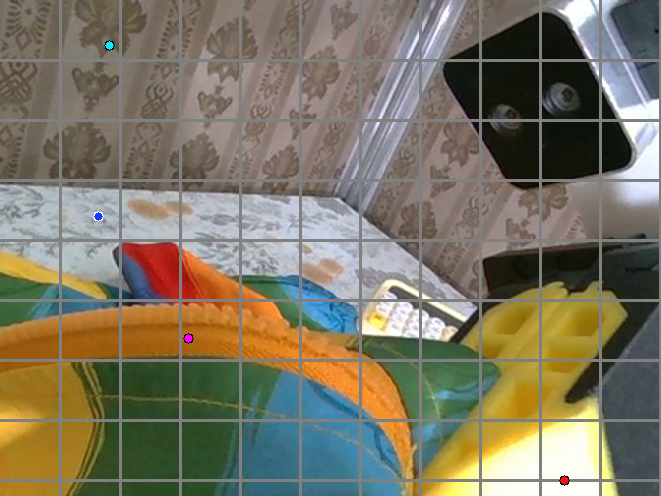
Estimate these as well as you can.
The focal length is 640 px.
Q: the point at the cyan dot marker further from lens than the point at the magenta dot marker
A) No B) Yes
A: B
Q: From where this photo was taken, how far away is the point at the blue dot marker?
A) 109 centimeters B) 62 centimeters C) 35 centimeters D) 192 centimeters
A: B
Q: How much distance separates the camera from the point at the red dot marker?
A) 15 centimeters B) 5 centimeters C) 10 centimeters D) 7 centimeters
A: C
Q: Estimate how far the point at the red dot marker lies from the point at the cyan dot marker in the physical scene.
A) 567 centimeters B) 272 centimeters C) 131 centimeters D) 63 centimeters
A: D
